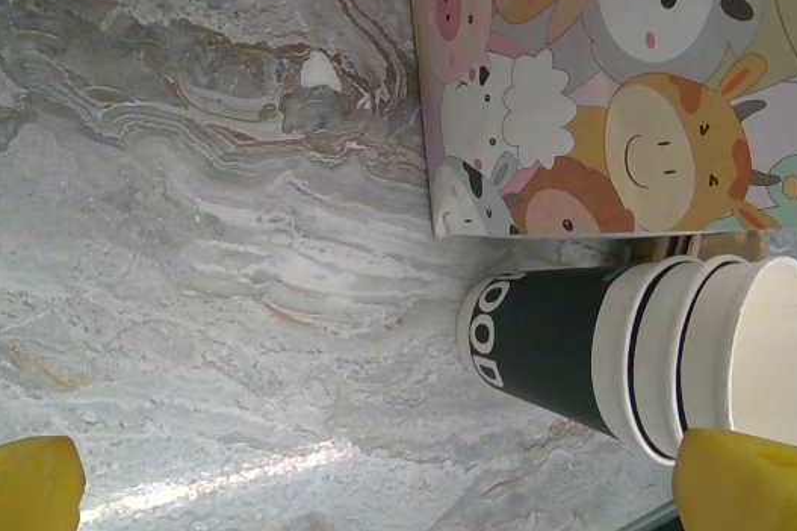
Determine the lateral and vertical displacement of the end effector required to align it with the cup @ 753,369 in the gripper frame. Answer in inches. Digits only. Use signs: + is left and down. [-6.0, 3.0]
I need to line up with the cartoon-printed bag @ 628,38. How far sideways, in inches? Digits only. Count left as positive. -3.4
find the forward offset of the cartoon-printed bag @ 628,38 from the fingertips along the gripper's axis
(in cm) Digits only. 14.3
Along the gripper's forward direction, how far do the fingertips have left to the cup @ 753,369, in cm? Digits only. 12.3
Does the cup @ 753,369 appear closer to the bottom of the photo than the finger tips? no
